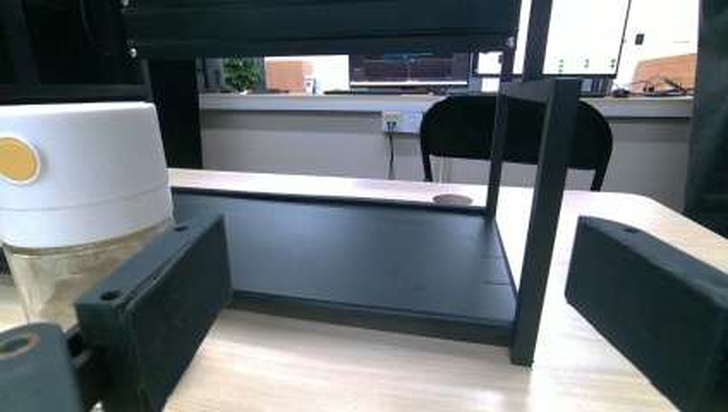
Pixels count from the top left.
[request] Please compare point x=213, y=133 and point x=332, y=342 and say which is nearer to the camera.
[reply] Point x=332, y=342.
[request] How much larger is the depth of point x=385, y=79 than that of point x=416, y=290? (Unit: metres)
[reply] 1.71 m.
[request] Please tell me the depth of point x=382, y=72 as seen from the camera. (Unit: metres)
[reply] 1.92 m.
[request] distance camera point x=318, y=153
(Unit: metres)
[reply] 1.72 m.
